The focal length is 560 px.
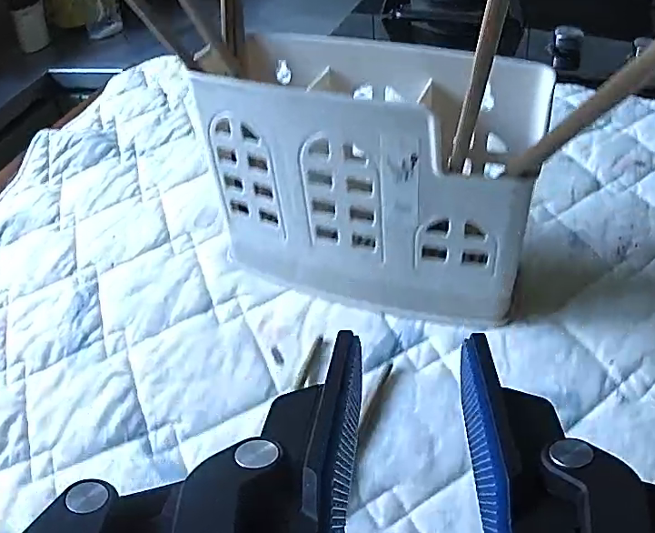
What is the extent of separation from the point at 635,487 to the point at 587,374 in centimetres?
24.7

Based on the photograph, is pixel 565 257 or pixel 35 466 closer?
pixel 35 466

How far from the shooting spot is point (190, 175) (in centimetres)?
46.5

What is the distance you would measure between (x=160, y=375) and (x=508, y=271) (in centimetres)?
20.9

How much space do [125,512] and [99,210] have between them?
414mm

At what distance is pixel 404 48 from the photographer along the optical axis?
11.27 inches

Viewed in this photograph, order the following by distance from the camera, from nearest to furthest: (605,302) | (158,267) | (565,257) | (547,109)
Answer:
1. (547,109)
2. (605,302)
3. (565,257)
4. (158,267)

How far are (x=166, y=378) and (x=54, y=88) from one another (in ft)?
2.19

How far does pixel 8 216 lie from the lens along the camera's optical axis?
1.486 feet

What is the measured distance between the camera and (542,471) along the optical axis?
7.5 centimetres

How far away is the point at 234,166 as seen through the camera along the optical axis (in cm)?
31.7

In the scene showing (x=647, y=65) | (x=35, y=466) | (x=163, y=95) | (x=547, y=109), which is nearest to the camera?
(x=647, y=65)

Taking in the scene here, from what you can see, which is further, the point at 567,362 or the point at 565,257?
the point at 565,257

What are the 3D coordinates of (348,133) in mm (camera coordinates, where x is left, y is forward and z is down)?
(-9, 261, -63)

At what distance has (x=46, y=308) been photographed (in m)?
0.37

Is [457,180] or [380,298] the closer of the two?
[457,180]

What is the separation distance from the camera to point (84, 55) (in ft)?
2.59

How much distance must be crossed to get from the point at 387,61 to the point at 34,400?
29.4 cm

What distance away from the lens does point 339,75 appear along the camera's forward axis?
311mm

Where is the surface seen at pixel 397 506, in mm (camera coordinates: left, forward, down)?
(-30, 251, 116)

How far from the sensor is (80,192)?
1.532 ft

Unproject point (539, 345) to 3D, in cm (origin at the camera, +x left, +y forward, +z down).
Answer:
(-12.1, 30.7, 4.8)

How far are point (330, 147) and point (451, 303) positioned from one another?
0.12 m
